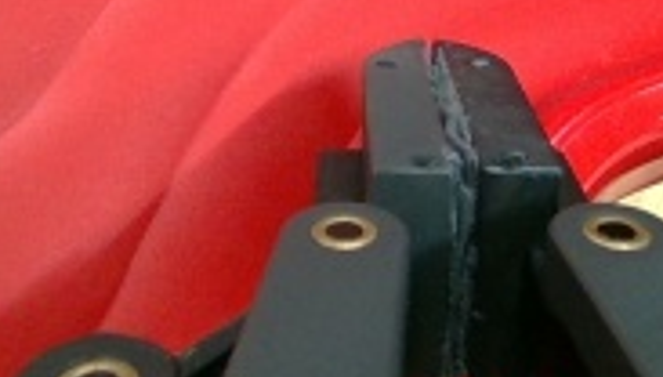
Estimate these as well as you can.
Prompt: Check the photo: how much farther is pixel 295,179 than pixel 436,241, in meters? Leave out the unit.
Response: 0.024

Prompt: How much distance separates the camera from pixel 74,302, in meters? Leave out the unit.
Response: 0.100

Prompt: Which sits further from the lens, pixel 527,219 or pixel 74,5?
Response: pixel 74,5

Prompt: Between pixel 284,295 and pixel 106,74, what's closest to the camera?
Response: pixel 284,295

